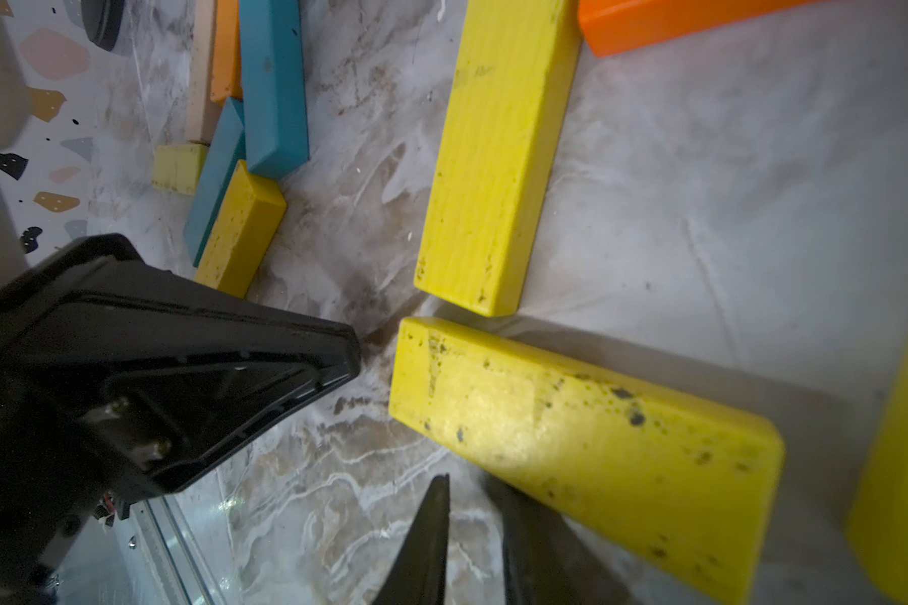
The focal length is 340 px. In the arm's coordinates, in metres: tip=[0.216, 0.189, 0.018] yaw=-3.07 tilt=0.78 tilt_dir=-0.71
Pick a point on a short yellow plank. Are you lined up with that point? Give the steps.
Short yellow plank: pixel (253, 204)
Where the gripper would land, going straight down: (491, 485)
Gap right in the picture ≈ -0.120 m
Gap up in the picture ≈ 0.094 m
Picture right, in the arm's axes = (cos(yaw), sin(yaw)) = (cos(-3.07), sin(-3.07)) = (-0.997, -0.072)
Picture up, in the arm's axes = (-sin(yaw), cos(yaw)) = (0.072, -0.997)
Move = gap right × picture right + gap up × picture up = -0.120 × (-0.997, -0.072) + 0.094 × (0.072, -0.997) = (0.126, -0.085) m
Goal = tip + move = (0.216, 0.189) + (0.126, -0.085) = (0.342, 0.104) m
Distance to move = √(0.126² + (-0.085)²) = 0.152 m
Lined up (within 0.02 m)? 0.152 ≥ 0.02, so no
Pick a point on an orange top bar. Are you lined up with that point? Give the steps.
Orange top bar: pixel (623, 26)
Where the gripper would land, going straight down: (491, 485)
Gap right in the picture ≈ 0.040 m
Gap up in the picture ≈ 0.103 m
Picture right, in the arm's axes = (cos(yaw), sin(yaw)) = (cos(-3.07), sin(-3.07)) = (-0.997, -0.072)
Picture up, in the arm's axes = (-sin(yaw), cos(yaw)) = (0.072, -0.997)
Move = gap right × picture right + gap up × picture up = 0.040 × (-0.997, -0.072) + 0.103 × (0.072, -0.997) = (-0.032, -0.106) m
Goal = tip + move = (0.216, 0.189) + (-0.032, -0.106) = (0.184, 0.083) m
Distance to move = √((-0.032)² + (-0.106)²) = 0.111 m
Lined up (within 0.02 m)? 0.111 ≥ 0.02, so no
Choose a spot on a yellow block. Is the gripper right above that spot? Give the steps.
Yellow block: pixel (657, 465)
Where the gripper would land, going straight down: (491, 485)
Gap right in the picture ≈ 0.046 m
Gap up in the picture ≈ 0.021 m
Picture right, in the arm's axes = (cos(yaw), sin(yaw)) = (cos(-3.07), sin(-3.07)) = (-0.997, -0.072)
Picture up, in the arm's axes = (-sin(yaw), cos(yaw)) = (0.072, -0.997)
Move = gap right × picture right + gap up × picture up = 0.046 × (-0.997, -0.072) + 0.021 × (0.072, -0.997) = (-0.044, -0.024) m
Goal = tip + move = (0.216, 0.189) + (-0.044, -0.024) = (0.172, 0.165) m
Distance to move = √((-0.044)² + (-0.024)²) = 0.050 m
Lined up (within 0.02 m)? 0.050 ≥ 0.02, so no
